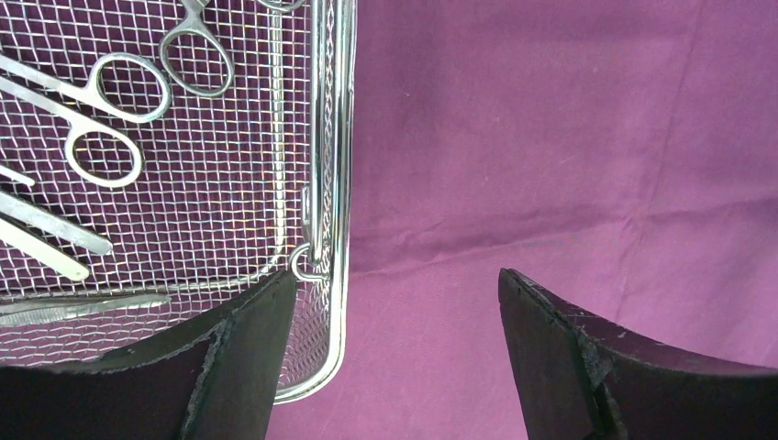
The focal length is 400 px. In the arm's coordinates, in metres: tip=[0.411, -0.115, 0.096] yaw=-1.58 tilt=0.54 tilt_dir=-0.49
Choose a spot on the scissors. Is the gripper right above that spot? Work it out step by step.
Scissors: pixel (190, 27)
Where the gripper would land: (359, 205)
Error right in the image ~ -0.068 m
Error up in the image ~ 0.086 m
Image right, in the arm's axes = (cos(yaw), sin(yaw)) = (cos(-1.58), sin(-1.58)) = (-0.009, -1.000)
Image up, in the arm's axes = (-sin(yaw), cos(yaw)) = (1.000, -0.009)
Move = error right * image right + error up * image up = -0.068 * (-0.009, -1.000) + 0.086 * (1.000, -0.009) = (0.087, 0.067) m
New position = tip + move = (0.411, -0.115) + (0.087, 0.067) = (0.498, -0.048) m
Distance to move = sqrt(0.087**2 + 0.067**2) = 0.110 m
Lined up (within 0.02 m)? 0.110 >= 0.02, so no
